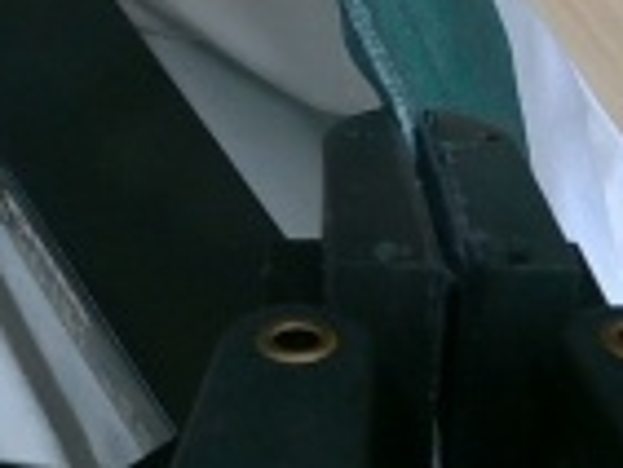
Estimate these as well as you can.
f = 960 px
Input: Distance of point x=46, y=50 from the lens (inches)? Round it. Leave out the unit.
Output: 9
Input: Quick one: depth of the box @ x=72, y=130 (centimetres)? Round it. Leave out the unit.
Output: 23
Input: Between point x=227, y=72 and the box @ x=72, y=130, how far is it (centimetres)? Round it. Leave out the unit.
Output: 8
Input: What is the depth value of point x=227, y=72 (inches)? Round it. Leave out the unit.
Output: 12
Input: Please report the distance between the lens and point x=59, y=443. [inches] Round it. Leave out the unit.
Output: 10
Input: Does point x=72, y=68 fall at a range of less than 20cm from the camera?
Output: nope
